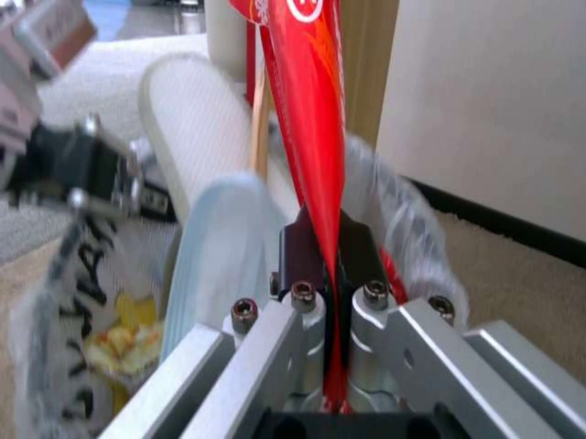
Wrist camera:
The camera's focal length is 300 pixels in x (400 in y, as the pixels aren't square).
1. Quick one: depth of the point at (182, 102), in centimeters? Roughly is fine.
I'd say 23 cm.
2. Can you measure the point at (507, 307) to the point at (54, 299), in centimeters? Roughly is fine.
Straight line: 79 cm.
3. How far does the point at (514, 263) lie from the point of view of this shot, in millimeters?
769 mm or so.
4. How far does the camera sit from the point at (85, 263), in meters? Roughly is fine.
About 0.18 m.
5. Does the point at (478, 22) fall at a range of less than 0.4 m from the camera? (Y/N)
N
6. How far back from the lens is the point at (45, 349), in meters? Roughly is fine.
About 0.14 m from the camera.
